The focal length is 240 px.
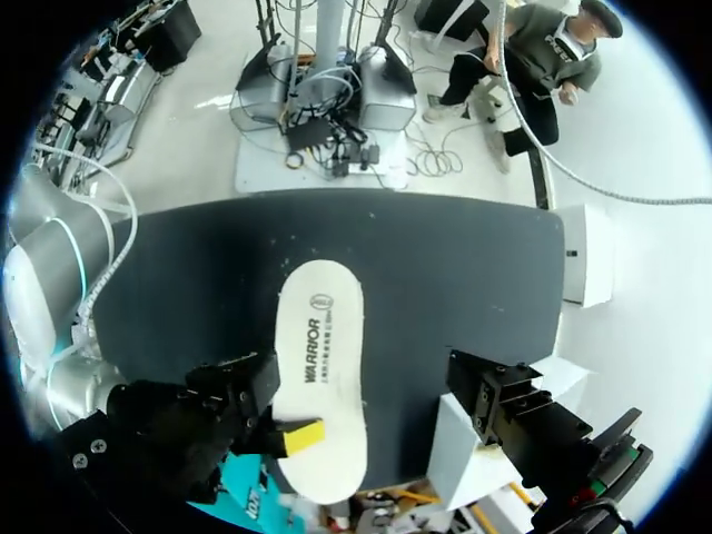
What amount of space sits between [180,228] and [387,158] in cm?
91.9

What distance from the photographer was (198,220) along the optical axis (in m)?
0.31

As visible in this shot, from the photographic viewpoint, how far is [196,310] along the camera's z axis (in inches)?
12.47

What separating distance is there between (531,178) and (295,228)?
1.71 meters

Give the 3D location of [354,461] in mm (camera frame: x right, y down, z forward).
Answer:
(-8, 175, 168)

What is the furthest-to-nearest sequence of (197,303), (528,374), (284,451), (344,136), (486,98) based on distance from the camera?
(486,98), (344,136), (197,303), (284,451), (528,374)

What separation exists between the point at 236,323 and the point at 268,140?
0.92 meters

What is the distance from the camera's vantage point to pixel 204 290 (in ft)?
1.04

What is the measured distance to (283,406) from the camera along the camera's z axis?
15.4 cm

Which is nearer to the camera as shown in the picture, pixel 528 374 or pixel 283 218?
pixel 528 374

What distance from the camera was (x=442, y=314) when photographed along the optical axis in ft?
1.27

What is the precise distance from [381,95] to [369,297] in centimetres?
86.1

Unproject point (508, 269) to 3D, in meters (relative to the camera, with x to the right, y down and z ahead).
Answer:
(0.292, -0.008, 0.406)

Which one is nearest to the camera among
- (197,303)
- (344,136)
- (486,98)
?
(197,303)

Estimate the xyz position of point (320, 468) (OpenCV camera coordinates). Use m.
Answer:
(-0.039, 0.181, 0.160)

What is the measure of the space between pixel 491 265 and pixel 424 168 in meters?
0.91

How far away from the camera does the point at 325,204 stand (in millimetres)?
341

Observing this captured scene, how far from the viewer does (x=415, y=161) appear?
1114 mm

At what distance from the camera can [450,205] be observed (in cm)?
37.5

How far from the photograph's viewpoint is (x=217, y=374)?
2.54 inches

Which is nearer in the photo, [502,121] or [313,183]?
[313,183]

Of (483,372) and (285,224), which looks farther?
(285,224)

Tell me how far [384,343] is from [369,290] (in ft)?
0.30
